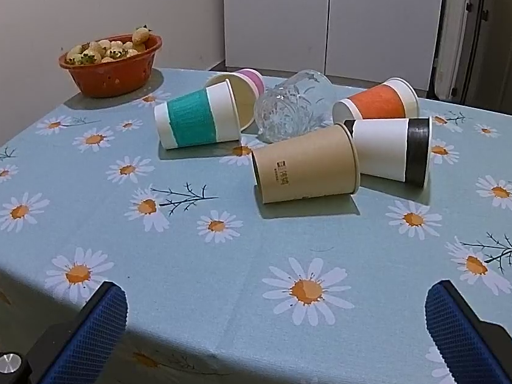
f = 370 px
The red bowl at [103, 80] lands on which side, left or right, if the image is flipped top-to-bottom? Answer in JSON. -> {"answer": "left"}
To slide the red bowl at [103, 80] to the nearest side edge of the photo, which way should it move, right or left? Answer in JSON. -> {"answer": "left"}
